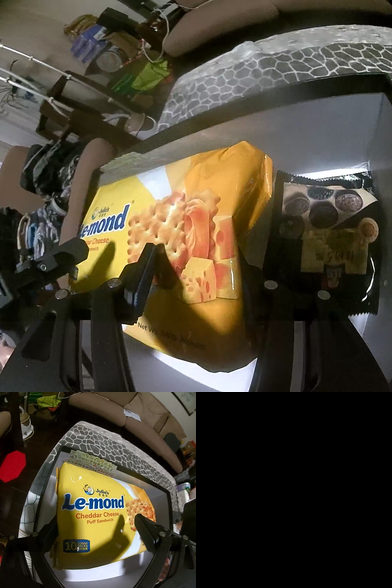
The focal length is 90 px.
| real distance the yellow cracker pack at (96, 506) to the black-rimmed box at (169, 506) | 10.0 inches |
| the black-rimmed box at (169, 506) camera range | 9.0 inches |
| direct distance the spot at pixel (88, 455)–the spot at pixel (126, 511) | 4.4 inches |
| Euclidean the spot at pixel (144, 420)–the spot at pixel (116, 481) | 54.0 inches |
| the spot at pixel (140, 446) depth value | 35.3 inches |
